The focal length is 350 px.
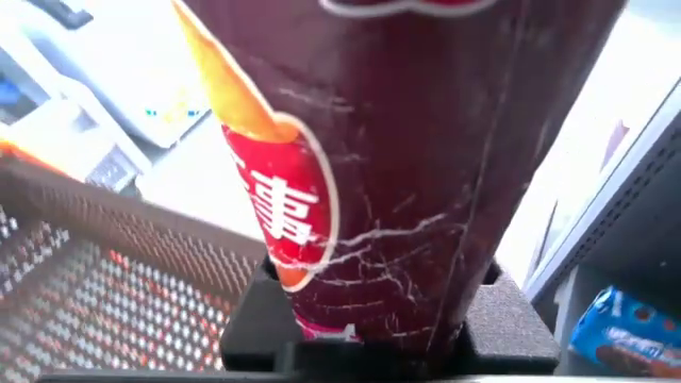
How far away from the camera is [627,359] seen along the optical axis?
45.6 cm

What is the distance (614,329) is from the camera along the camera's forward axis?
0.47 metres

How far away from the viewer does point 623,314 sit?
468mm

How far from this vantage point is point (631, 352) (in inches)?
17.81
